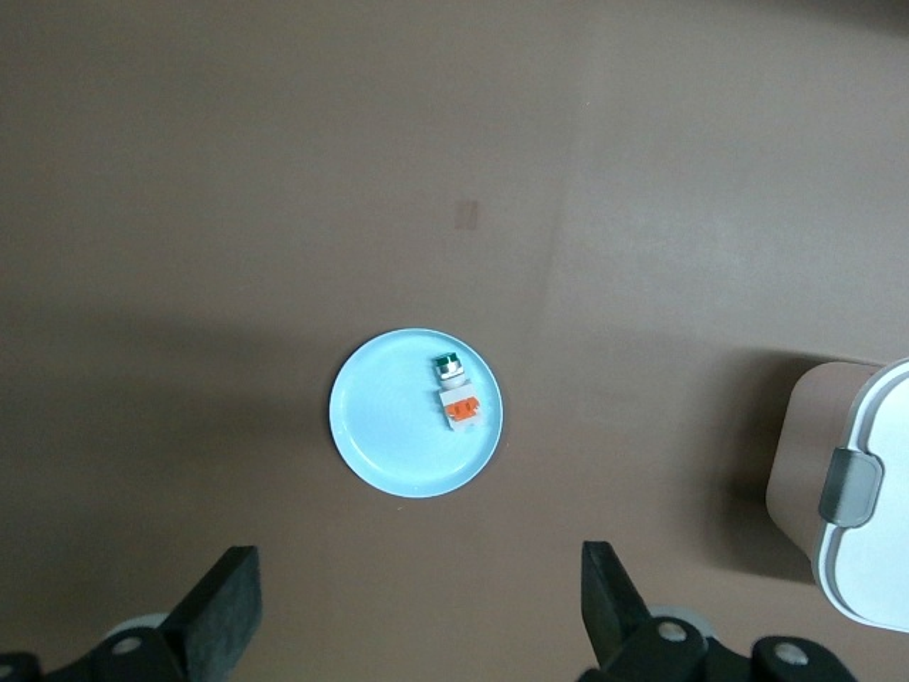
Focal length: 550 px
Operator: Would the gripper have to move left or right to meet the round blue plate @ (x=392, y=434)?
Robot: left
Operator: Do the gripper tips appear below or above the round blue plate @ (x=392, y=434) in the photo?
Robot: below
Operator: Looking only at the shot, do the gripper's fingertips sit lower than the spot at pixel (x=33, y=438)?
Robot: yes
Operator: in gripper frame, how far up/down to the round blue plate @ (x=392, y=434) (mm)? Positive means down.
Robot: 71
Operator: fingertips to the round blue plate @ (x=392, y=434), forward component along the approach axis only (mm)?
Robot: 431
